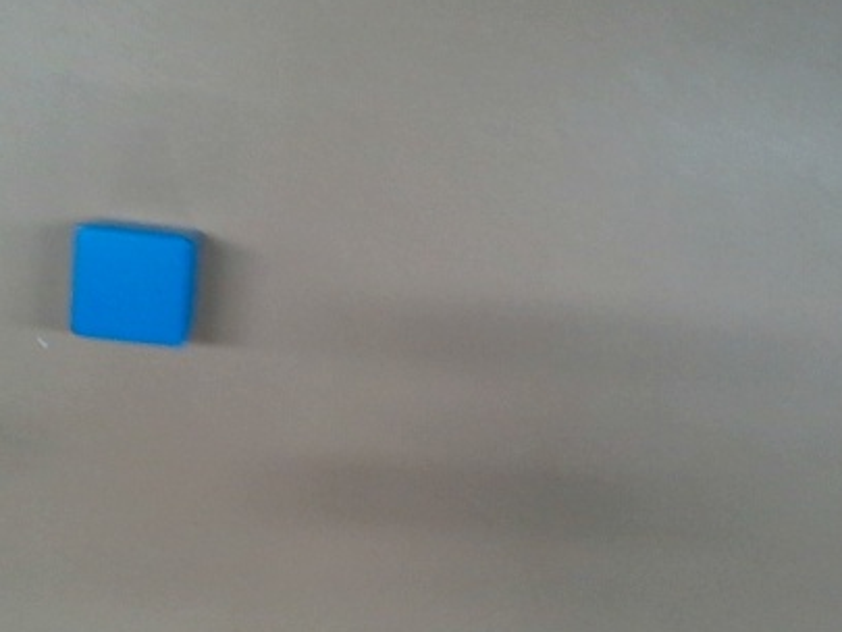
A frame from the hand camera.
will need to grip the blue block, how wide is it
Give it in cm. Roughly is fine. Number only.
5
